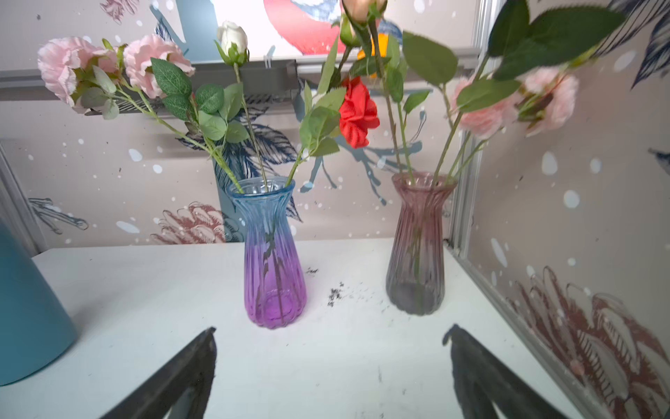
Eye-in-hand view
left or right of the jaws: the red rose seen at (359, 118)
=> right
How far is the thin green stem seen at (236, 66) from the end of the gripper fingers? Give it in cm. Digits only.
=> 43.4
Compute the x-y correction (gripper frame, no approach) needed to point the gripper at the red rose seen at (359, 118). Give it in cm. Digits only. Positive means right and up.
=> (3.7, 4.5)
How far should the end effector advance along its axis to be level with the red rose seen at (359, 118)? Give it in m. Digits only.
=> 0.260
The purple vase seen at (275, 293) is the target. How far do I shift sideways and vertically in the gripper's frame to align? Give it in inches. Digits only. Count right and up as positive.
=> (-3.4, -7.5)
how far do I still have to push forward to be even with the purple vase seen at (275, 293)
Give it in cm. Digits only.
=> 21.0
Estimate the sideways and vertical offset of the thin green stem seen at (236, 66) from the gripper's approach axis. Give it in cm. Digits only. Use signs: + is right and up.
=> (-15.9, 10.6)
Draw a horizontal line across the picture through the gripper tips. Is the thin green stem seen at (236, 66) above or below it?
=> above
